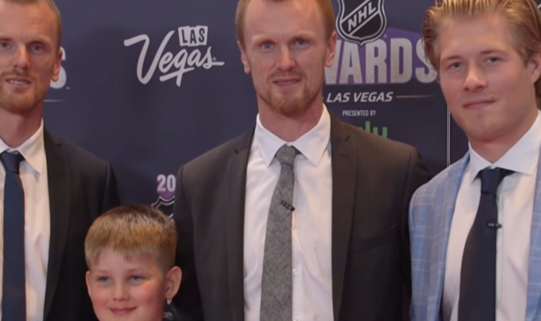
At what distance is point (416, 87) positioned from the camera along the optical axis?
3238 millimetres

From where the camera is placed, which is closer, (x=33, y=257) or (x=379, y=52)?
(x=33, y=257)

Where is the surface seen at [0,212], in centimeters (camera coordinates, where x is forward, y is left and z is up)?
(265, 93, -18)

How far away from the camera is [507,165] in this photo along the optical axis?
2.34 m

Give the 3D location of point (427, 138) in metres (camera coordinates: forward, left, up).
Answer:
(3.23, -0.64, 0.09)

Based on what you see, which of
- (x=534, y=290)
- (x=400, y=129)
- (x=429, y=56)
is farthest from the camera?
(x=400, y=129)

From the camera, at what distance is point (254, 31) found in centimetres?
272

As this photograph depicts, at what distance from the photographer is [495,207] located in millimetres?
2298

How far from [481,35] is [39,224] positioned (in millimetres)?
1584

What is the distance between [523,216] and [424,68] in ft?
3.58

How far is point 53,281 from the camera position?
2.66 m

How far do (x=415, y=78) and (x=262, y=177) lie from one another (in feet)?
2.95

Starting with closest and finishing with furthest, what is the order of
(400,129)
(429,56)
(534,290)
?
(534,290)
(429,56)
(400,129)

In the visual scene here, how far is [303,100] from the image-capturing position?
8.68 ft

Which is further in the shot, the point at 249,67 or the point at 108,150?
the point at 108,150

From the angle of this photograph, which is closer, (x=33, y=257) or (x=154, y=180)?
(x=33, y=257)

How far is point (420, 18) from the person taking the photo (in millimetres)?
3229

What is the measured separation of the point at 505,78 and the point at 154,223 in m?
1.23

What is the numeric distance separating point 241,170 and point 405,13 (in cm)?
104

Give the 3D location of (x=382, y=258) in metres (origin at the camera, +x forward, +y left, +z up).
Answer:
(2.61, -0.37, -0.33)

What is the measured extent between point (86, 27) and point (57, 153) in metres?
0.72

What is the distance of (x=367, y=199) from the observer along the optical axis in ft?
8.70

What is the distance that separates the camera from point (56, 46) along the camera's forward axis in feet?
9.40
